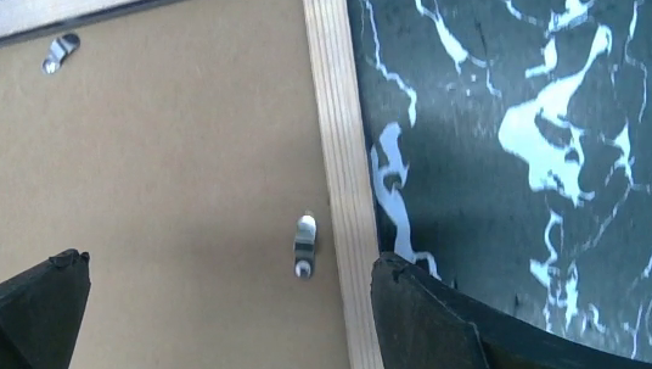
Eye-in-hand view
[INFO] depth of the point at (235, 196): 0.208 m
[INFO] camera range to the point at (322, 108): 0.200 m
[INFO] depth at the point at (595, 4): 0.190 m
